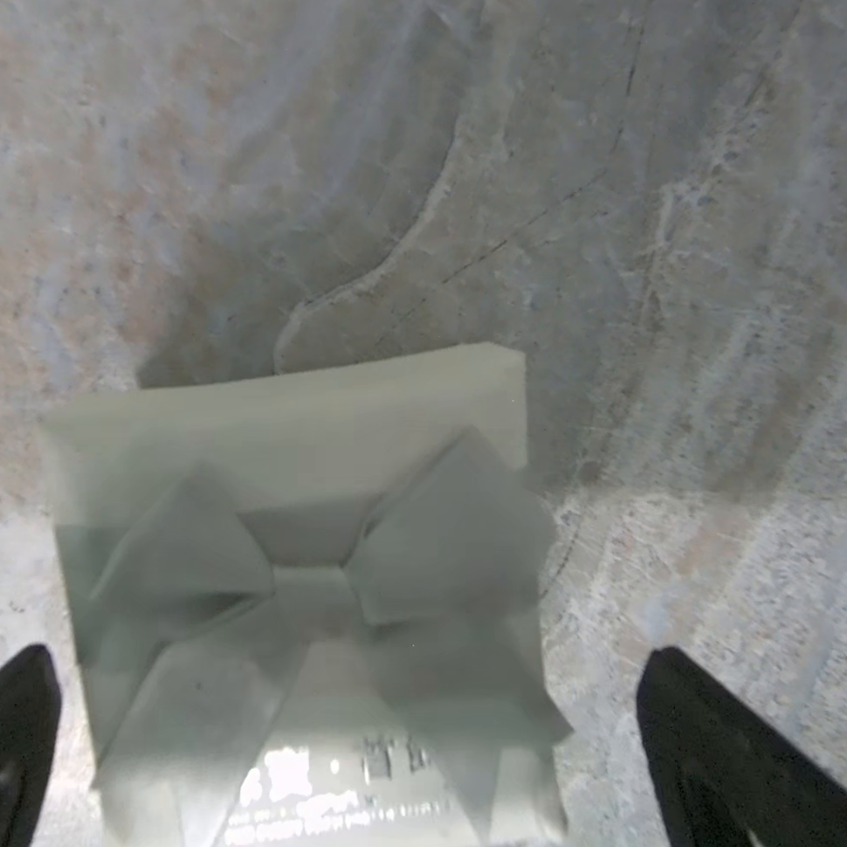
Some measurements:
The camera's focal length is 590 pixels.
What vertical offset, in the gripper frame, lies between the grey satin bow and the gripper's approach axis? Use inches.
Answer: up by 0.5 inches
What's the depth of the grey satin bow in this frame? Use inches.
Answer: roughly 3.5 inches
